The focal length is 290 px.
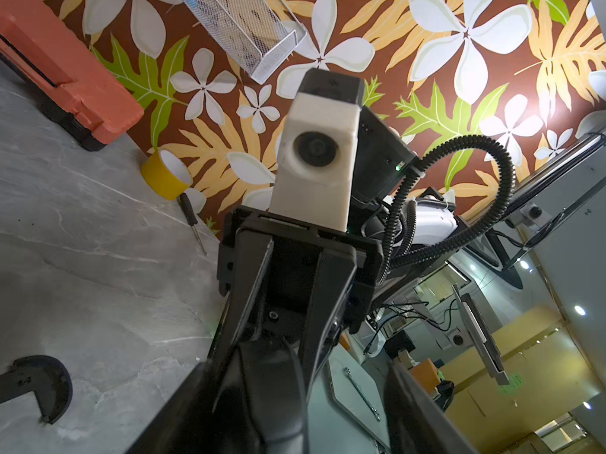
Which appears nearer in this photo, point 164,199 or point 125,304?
point 125,304

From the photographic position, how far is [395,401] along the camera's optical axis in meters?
0.087

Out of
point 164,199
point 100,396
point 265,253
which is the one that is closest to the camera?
point 265,253

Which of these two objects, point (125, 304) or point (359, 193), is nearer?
point (359, 193)

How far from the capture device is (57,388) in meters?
0.245

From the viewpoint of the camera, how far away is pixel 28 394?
0.229 m

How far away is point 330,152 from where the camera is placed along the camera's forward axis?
0.453 feet

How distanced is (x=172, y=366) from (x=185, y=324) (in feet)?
0.229

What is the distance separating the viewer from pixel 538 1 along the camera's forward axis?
597 millimetres

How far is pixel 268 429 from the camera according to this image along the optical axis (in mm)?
65

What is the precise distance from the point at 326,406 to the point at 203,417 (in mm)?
648

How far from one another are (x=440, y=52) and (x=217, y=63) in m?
0.488

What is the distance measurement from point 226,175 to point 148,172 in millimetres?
191

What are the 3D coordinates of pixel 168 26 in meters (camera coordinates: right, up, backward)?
(-0.292, 0.408, -0.610)

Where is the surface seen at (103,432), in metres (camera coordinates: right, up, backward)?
(-0.177, -0.170, -0.260)

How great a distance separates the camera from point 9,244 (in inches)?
10.94

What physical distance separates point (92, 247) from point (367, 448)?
0.709m

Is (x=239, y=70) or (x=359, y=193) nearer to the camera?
(x=359, y=193)

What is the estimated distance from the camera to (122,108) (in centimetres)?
51.7

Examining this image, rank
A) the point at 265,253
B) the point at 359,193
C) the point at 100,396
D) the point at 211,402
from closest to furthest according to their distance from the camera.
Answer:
1. the point at 211,402
2. the point at 265,253
3. the point at 359,193
4. the point at 100,396

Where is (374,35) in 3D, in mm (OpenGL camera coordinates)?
(153, 387, -612)

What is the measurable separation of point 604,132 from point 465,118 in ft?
1.026

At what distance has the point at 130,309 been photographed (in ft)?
1.174
